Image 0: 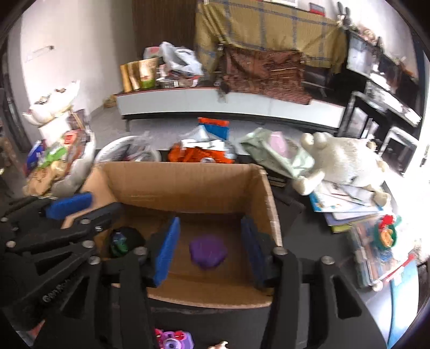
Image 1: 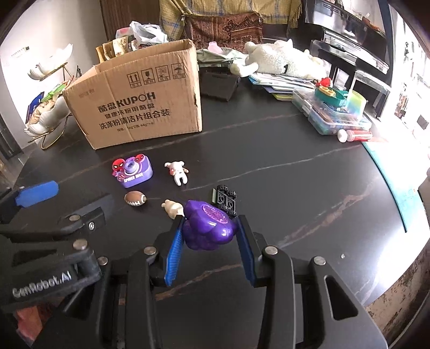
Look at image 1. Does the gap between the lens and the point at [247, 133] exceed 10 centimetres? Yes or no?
yes
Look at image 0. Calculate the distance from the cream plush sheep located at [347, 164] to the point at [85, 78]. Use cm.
Roughly 291.2 centimetres.
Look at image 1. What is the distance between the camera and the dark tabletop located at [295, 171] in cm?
Estimated at 22.5 centimetres.
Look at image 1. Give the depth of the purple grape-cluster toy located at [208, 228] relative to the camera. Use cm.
Its depth is about 9.5 centimetres.
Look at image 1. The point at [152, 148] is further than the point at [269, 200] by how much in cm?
Around 7.3 centimetres, I think.
